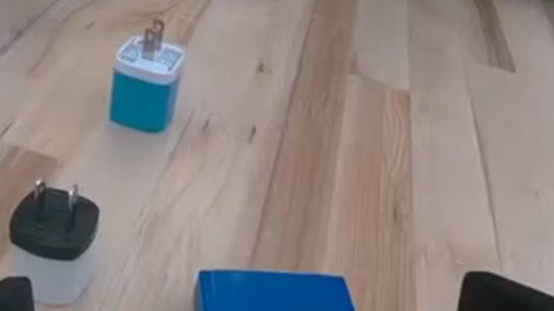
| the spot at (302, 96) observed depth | 0.41 meters |
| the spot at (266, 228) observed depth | 0.30 meters |
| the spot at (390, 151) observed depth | 0.38 meters |
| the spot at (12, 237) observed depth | 0.21 meters |
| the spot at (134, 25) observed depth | 0.43 meters |
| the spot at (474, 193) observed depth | 0.37 meters |
